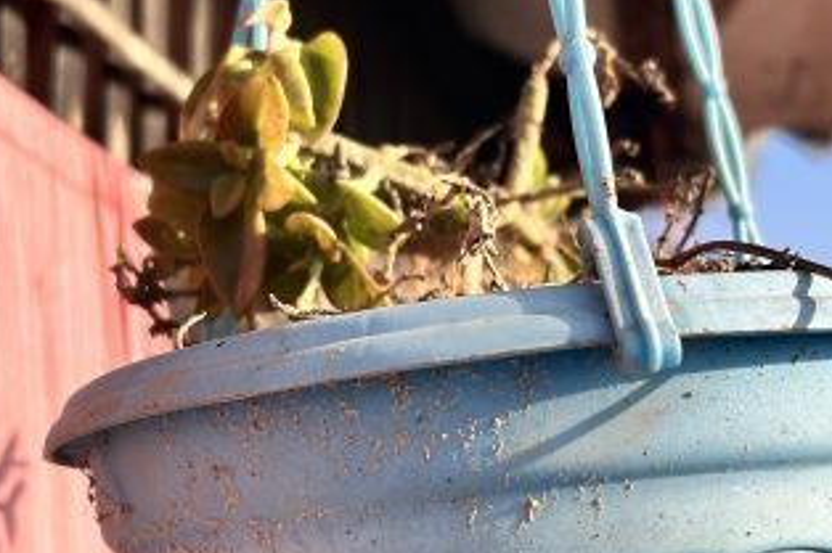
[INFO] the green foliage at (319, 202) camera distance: 645 mm
